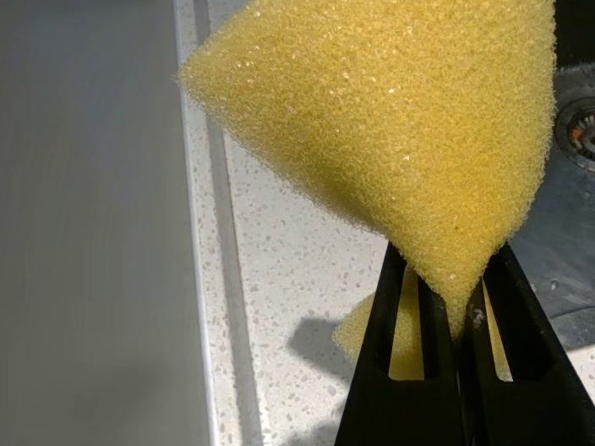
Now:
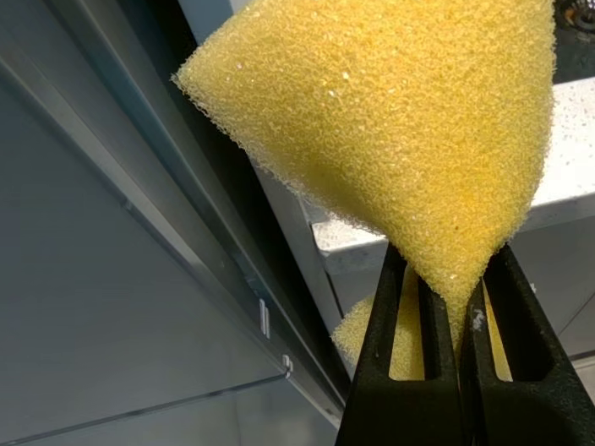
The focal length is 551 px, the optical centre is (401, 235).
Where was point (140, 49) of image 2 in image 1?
out of view
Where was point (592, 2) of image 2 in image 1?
out of view
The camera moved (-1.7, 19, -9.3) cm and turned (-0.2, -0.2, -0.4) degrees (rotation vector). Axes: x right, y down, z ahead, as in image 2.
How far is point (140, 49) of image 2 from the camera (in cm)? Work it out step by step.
Match in image 1: out of view, so can't triangulate
Depth by eye ≈ 19.6 cm
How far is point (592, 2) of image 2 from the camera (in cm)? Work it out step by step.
Match in image 1: out of view, so can't triangulate
Depth by eye ≈ 78.5 cm
